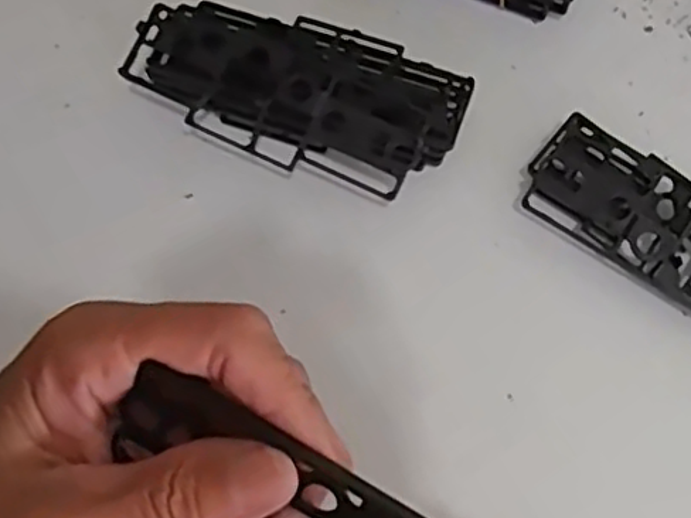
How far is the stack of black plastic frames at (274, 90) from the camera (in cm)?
33.7
